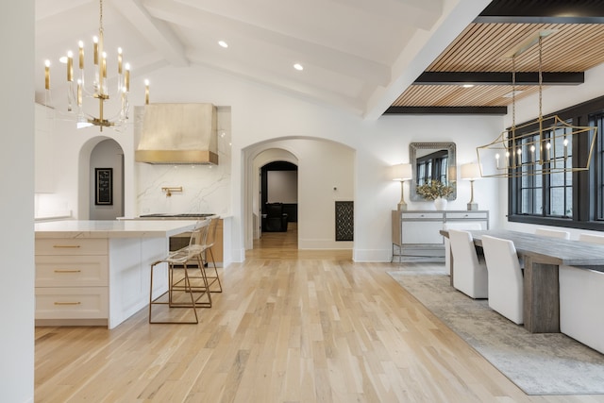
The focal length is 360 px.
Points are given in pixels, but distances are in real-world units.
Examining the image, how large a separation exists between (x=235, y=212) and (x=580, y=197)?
5006mm

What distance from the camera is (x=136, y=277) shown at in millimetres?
3543

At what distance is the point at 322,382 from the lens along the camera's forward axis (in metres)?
2.14

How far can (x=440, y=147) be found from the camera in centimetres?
636

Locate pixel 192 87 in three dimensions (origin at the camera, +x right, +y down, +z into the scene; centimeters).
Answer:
(-189, -198, 624)

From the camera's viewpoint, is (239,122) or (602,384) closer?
(602,384)

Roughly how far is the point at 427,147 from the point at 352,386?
5081mm

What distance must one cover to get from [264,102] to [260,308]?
3818 mm

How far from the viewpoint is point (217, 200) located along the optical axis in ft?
20.8

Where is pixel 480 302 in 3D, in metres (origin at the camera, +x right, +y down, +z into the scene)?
(1.89, 1.07, 3.82)

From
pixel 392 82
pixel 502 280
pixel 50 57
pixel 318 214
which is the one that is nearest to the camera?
pixel 502 280

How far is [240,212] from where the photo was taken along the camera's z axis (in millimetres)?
6305

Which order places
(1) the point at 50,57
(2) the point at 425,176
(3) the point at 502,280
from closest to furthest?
(3) the point at 502,280 < (1) the point at 50,57 < (2) the point at 425,176

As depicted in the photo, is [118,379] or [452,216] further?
[452,216]

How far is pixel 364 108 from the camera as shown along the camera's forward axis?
232 inches

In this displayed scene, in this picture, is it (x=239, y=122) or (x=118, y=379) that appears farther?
(x=239, y=122)

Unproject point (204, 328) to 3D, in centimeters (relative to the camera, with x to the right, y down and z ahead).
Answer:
(-83, 108, 306)

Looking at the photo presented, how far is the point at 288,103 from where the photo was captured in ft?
20.5

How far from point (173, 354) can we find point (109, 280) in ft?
3.21

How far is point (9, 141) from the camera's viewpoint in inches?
63.0

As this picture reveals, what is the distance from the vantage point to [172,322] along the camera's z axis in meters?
3.20

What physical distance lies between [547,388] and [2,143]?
3.04m

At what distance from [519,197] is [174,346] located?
5.81m
